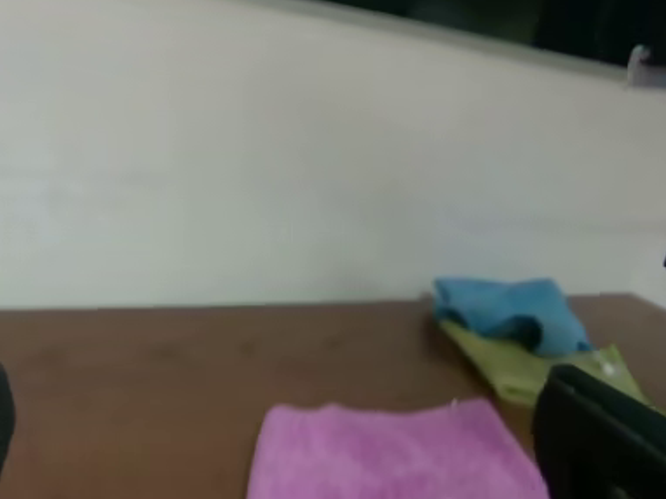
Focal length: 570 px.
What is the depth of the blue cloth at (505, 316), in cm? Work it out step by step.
Physical size ≈ 17.5 cm
Opposite edges: (436, 316), (575, 318)
Size in the image = √((575 − 436)² + (318 − 316)²) = 139 px
Distance from the camera = focal length × physical size ÷ size in the image = 570 × 17.5 ÷ 139 = 71.8 cm
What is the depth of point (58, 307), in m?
0.645
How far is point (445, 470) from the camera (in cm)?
45.2
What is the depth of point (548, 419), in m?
0.091
